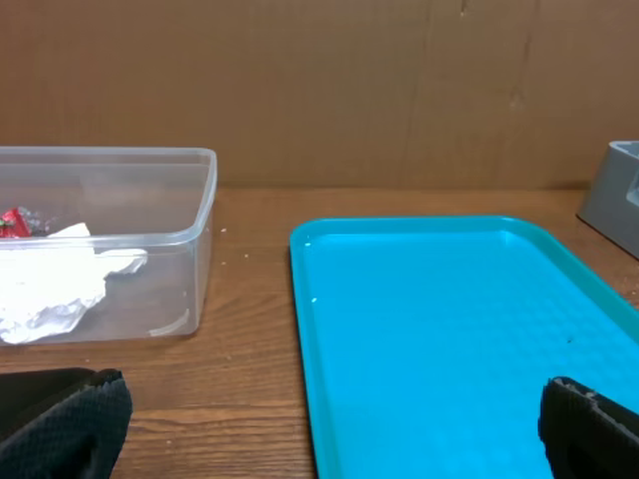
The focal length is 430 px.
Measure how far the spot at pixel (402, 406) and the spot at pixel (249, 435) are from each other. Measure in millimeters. Approximately 104 millimeters
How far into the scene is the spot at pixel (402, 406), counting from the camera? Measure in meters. Approximately 0.29 meters
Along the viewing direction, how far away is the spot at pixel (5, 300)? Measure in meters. Approximately 0.31 meters
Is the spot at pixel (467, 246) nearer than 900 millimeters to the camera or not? Yes
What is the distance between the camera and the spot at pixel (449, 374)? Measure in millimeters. Approximately 322 millimeters
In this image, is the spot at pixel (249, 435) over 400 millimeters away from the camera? No
